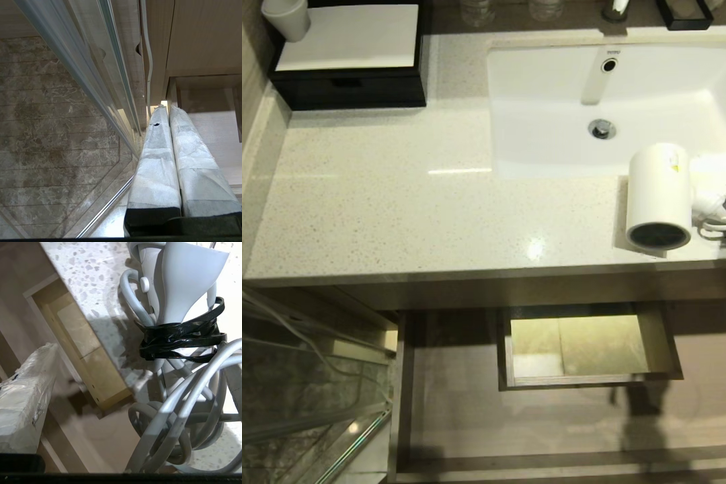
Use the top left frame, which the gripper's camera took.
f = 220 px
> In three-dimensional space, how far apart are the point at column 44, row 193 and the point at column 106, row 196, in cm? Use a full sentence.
Measured point to point, the point at column 44, row 193 and the point at column 106, row 196 are 26.3 centimeters apart.
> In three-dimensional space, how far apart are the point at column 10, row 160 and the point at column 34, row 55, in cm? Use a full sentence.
Measured point to point, the point at column 10, row 160 and the point at column 34, row 55 are 51.9 centimeters apart.
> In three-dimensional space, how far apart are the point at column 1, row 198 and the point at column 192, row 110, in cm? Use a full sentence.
Measured point to point, the point at column 1, row 198 and the point at column 192, row 110 are 86.3 centimeters apart.
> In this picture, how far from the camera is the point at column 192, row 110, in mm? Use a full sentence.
Seen from the camera, the point at column 192, row 110 lies at a depth of 761 millimeters.
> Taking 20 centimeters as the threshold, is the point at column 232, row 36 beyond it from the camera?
Yes
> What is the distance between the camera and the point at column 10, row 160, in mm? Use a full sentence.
In camera coordinates, the point at column 10, row 160 has a depth of 1016 millimeters.
